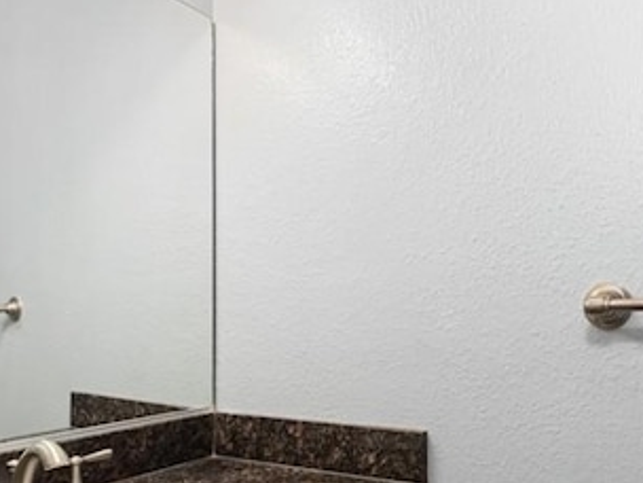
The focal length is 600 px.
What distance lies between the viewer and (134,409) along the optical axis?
1.21 m

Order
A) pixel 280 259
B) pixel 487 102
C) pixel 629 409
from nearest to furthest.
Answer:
pixel 629 409
pixel 487 102
pixel 280 259

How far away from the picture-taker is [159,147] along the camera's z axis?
1320 mm

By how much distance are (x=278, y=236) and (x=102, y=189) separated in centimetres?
35

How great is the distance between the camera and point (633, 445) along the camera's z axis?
0.83 meters

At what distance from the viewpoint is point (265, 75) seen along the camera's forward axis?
1289 millimetres

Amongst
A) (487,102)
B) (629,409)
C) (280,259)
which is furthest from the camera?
(280,259)

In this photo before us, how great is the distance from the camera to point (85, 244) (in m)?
1.22

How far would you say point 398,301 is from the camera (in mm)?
1067

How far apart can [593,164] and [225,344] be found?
2.64ft

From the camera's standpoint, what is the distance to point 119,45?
130 centimetres

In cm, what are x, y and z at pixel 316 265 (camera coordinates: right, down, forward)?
(-1, 5, 117)

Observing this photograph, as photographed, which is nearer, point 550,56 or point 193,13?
point 550,56

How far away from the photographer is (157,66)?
1.34 meters

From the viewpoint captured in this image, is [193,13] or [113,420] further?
[193,13]

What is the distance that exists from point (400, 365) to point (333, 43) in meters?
0.62

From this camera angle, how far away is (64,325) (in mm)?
1168

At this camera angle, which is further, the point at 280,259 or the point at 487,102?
the point at 280,259

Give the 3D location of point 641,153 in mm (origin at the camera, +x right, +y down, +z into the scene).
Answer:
(483, -130, 882)

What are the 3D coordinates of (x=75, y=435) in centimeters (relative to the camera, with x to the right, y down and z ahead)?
(-43, 35, 109)

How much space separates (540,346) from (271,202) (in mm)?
603

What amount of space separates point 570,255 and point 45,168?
36.5 inches

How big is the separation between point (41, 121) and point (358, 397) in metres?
0.75
